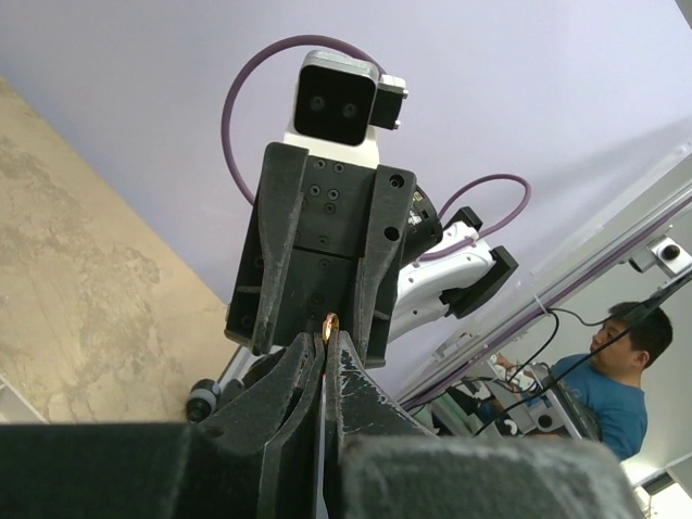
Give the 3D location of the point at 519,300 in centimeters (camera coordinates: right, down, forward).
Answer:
(31.5, 7.4, 84.0)

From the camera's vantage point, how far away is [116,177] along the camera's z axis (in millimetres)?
806

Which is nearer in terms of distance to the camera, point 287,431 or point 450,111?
point 287,431

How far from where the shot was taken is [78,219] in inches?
26.21

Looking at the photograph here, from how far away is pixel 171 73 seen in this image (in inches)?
29.90

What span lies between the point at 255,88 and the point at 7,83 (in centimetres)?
40.0

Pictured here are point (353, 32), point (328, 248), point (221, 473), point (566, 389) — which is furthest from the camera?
point (353, 32)

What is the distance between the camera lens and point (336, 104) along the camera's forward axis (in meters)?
0.26

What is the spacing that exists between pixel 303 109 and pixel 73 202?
1.862 feet

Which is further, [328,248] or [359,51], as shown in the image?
[359,51]

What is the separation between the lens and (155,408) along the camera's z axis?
545mm

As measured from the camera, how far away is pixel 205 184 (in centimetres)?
80.2

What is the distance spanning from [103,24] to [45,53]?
11.3cm

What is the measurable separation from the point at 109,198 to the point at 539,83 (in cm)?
72.9

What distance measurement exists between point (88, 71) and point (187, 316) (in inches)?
17.22

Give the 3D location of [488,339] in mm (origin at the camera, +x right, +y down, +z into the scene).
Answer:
(255, 143, 830)

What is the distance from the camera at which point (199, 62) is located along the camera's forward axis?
0.75 m

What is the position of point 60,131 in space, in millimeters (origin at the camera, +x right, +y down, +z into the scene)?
(-483, -216, 789)

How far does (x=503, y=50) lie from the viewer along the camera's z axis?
0.74 meters

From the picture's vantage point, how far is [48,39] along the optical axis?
2.488 ft

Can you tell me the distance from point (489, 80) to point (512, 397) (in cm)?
54.5

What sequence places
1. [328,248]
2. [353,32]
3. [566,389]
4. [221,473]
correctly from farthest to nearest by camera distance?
[353,32] > [566,389] > [328,248] > [221,473]
